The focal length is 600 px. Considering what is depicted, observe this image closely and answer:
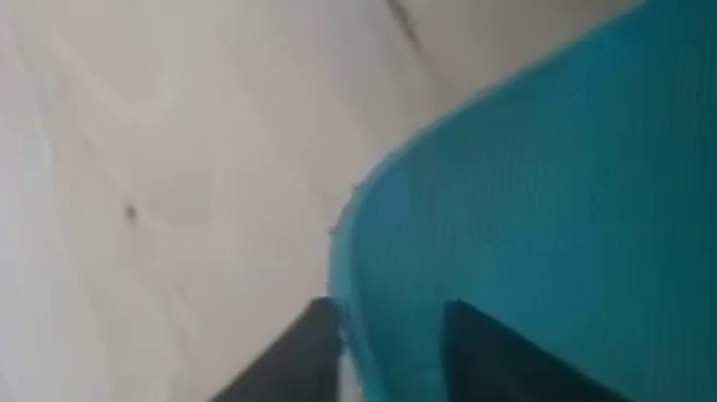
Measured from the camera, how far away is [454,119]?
0.148 meters

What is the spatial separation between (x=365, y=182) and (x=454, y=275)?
1.23 inches

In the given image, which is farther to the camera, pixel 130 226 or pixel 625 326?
pixel 130 226

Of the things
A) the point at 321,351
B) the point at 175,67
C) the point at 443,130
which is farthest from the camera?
the point at 175,67

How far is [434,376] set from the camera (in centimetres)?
12.2

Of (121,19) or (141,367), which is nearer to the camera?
(141,367)

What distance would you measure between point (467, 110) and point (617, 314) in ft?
0.191

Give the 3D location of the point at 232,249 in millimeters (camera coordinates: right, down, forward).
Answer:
(-32, 12, 153)

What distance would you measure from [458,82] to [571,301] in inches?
2.37

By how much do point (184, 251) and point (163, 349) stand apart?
25 mm

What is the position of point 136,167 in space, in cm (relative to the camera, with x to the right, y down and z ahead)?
(-6.1, -0.9, 16.5)

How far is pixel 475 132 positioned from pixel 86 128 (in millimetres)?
108

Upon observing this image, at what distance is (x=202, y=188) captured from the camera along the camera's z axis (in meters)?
0.159

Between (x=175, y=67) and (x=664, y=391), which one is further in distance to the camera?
(x=175, y=67)

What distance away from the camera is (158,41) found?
0.175 meters

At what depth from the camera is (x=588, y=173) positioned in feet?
0.456

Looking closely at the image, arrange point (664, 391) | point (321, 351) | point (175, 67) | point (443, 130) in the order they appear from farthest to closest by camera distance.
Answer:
point (175, 67) → point (443, 130) → point (664, 391) → point (321, 351)

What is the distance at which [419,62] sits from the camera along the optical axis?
15.7cm

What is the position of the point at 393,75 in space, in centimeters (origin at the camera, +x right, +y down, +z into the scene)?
(0.9, -3.2, 15.8)

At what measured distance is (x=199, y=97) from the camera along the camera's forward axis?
0.167 metres

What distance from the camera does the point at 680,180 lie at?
0.445 ft

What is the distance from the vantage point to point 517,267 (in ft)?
0.443

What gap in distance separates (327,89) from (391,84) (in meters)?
0.017
